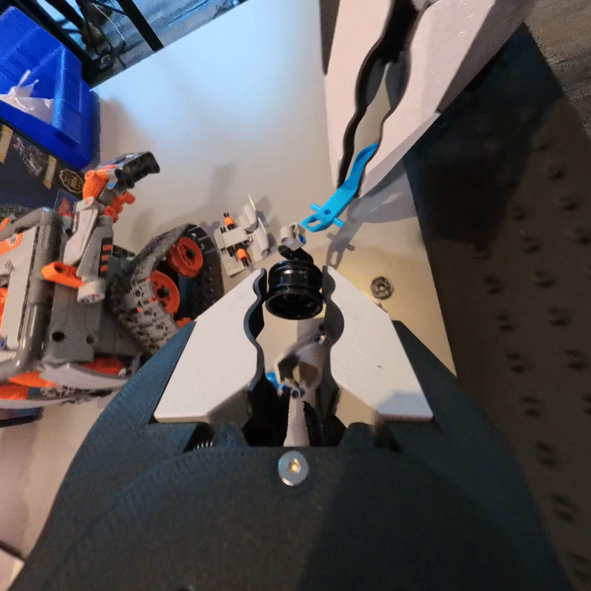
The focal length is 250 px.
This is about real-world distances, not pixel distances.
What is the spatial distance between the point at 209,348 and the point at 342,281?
0.066 m

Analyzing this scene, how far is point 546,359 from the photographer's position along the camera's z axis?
12.9cm

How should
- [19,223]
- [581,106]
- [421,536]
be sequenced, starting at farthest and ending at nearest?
1. [581,106]
2. [19,223]
3. [421,536]

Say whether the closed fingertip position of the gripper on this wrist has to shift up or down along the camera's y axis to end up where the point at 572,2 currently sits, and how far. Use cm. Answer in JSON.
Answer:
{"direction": "up", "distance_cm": 111.9}

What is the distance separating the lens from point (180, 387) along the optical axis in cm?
6.9

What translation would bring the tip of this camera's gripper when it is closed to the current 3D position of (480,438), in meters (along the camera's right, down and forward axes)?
(0.043, 0.049, -0.094)

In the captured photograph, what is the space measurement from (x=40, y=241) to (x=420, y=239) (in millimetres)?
238

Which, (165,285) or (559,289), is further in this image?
(165,285)

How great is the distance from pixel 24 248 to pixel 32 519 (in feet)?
0.887

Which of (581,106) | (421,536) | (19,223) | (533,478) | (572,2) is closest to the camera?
(421,536)

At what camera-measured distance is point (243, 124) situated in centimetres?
28.1

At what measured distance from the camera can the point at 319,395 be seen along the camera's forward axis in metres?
0.177

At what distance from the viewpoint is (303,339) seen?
0.634 ft

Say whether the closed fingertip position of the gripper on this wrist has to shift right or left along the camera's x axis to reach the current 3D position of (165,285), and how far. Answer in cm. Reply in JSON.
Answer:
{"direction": "left", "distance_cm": 9.9}

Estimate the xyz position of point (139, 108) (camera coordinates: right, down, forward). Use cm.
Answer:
(-22.8, -27.4, 36.3)

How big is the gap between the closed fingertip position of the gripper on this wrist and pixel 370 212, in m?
0.096

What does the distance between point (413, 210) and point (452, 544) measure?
0.197 metres

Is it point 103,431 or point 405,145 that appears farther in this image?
point 405,145

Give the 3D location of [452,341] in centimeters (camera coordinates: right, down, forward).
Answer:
(9.8, 2.9, 15.6)

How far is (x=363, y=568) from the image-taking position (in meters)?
0.038

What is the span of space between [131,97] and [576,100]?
1391 mm

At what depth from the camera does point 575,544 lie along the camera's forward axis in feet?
0.360

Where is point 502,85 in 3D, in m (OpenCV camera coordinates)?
(0.146, -0.148, 0.175)

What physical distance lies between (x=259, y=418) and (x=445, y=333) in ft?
0.467

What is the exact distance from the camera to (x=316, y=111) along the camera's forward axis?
0.250 m

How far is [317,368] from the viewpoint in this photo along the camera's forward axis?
185 mm

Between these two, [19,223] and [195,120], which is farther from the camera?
[195,120]
